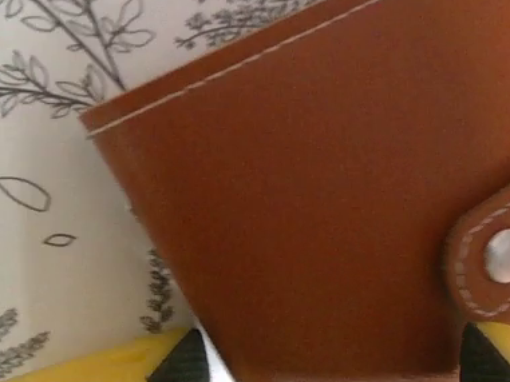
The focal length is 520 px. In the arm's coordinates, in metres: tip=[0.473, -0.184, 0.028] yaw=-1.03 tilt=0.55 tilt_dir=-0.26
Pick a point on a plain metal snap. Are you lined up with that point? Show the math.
Plain metal snap: at (505, 254)
Where the gripper would land: (331, 347)
Offset right in the image: about 0.027 m
Offset up in the image: about 0.018 m
Image right, in the arm's axes = (cos(yaw), sin(yaw)) = (cos(-1.03), sin(-1.03)) = (0.515, -0.857)
Image up, in the arm's axes = (-sin(yaw), cos(yaw)) = (0.857, 0.515)
Move = offset right * image right + offset up * image up = 0.027 * (0.515, -0.857) + 0.018 * (0.857, 0.515) = (0.029, -0.014) m
Goal = tip + move = (0.473, -0.184) + (0.029, -0.014) = (0.502, -0.198) m
Distance to move = sqrt(0.029^2 + (-0.014)^2) = 0.032 m
Lined up (within 0.02 m)? 0.032 >= 0.02, so no
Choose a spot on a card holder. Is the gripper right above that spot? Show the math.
Card holder: at (331, 210)
Where the gripper would land: (331, 347)
Offset right in the image: about -0.004 m
Offset up in the image: about 0.027 m
Image right, in the arm's axes = (cos(yaw), sin(yaw)) = (cos(-1.03), sin(-1.03)) = (0.515, -0.857)
Image up, in the arm's axes = (-sin(yaw), cos(yaw)) = (0.857, 0.515)
Move = offset right * image right + offset up * image up = -0.004 * (0.515, -0.857) + 0.027 * (0.857, 0.515) = (0.021, 0.017) m
Goal = tip + move = (0.473, -0.184) + (0.021, 0.017) = (0.494, -0.167) m
Distance to move = sqrt(0.021^2 + 0.017^2) = 0.027 m
Lined up (within 0.02 m)? 0.027 >= 0.02, so no
